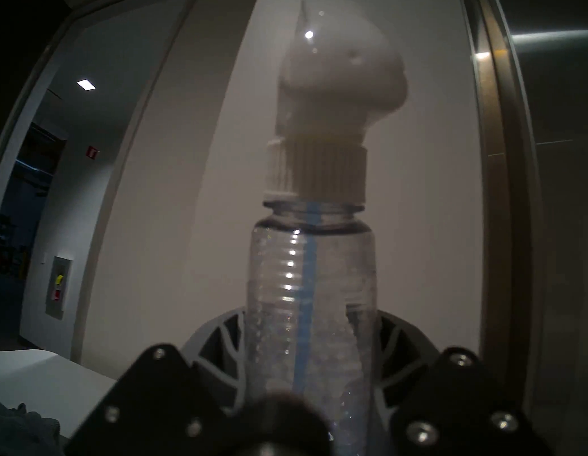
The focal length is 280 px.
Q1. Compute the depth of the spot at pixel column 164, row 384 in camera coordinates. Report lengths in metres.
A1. The distance between the lens and the spot at pixel column 164, row 384 is 0.067m.

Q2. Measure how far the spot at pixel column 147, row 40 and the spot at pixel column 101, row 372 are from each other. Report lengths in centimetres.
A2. distance from the spot at pixel column 147, row 40 to the spot at pixel column 101, row 372 is roughly 211.3cm

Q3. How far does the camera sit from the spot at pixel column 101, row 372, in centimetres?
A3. The spot at pixel column 101, row 372 has a depth from the camera of 55.9cm.

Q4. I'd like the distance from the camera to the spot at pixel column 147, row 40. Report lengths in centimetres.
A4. The spot at pixel column 147, row 40 is at a depth of 174.1cm.

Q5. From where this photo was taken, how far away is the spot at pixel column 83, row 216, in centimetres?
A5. The spot at pixel column 83, row 216 is at a depth of 278.4cm.

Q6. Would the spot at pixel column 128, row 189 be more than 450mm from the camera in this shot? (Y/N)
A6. Y.

